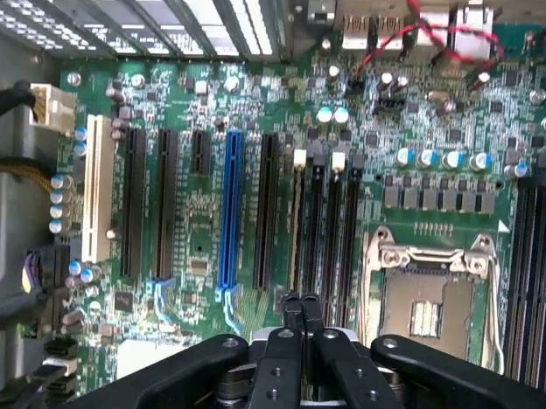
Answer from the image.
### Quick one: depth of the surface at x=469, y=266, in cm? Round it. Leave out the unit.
19

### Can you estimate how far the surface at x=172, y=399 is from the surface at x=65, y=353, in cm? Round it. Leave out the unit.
17

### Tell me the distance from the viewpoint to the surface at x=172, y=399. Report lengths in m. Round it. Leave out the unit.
0.08

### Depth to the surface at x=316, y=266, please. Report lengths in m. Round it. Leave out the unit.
0.20

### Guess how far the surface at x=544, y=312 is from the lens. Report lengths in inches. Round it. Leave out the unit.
7

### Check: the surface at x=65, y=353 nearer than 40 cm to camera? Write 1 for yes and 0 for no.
1

